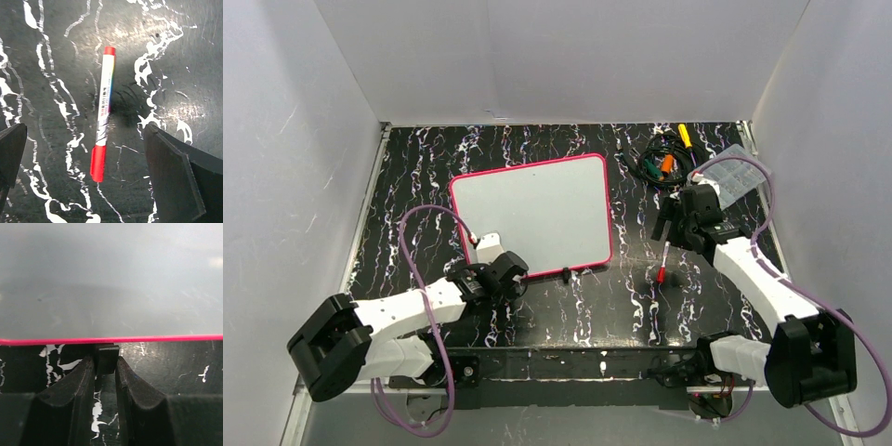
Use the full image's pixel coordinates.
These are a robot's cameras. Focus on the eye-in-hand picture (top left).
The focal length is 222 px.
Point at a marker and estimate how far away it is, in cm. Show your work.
Location: (103, 111)
Edge pixels: (96, 181), (109, 46)
Size in the image = sqrt((109 - 96)^2 + (181 - 46)^2) = 136 px
Real size: about 14.1 cm
Depth = focal length * real size / size in the image = 222 * 14.1 / 136 = 23.0 cm
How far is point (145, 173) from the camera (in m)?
0.239
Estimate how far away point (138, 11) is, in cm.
20.7
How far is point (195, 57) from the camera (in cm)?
20.7
